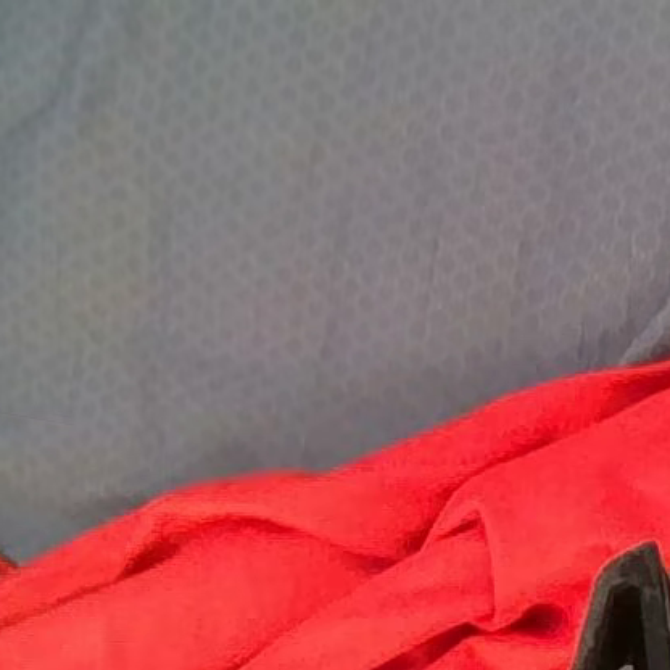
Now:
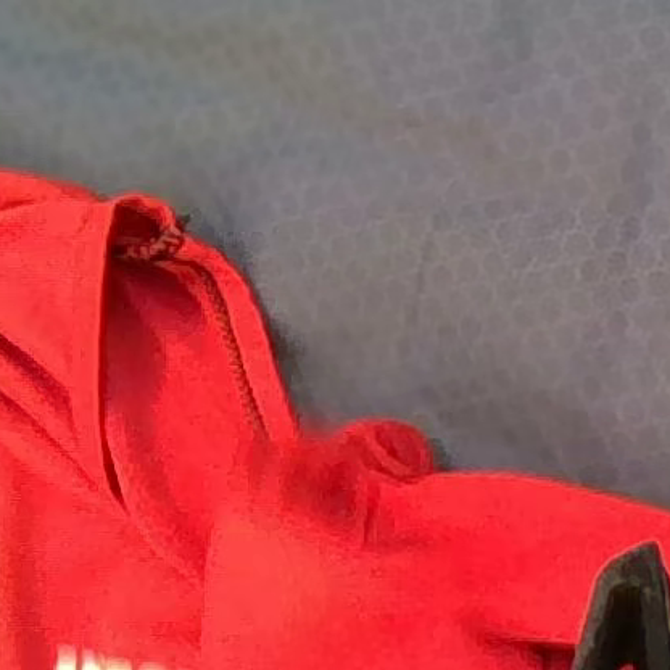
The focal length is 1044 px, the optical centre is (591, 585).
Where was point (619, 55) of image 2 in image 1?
[226, 432]
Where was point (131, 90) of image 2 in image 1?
out of view
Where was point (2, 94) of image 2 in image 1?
out of view
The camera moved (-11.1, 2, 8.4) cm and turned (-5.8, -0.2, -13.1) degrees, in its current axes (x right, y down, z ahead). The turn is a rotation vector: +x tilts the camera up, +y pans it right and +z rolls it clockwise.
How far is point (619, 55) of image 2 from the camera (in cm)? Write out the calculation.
Match in image 1: (226, 432)
Lens distortion: small
With the camera's turn undone = (226, 432) rotated by (5.8, 0.2, 13.1) degrees = (279, 242)
Parallax in x = 279 - 619 = -340 px
Pixels from centre = 279 - 591 = -312 px
Depth = (focal length * move right - pixels from centre * move ahead) / parallax = (1044 * (-11.1) - (-312) * 8.4) / (-340) = (-11588.4 - (-2620.8)) / (-340) = -8967.6 / (-340) = 26.4 cm
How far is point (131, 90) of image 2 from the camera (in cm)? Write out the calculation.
Match in image 1: out of view, so can't triangulate
Depth ~ 29.7 cm
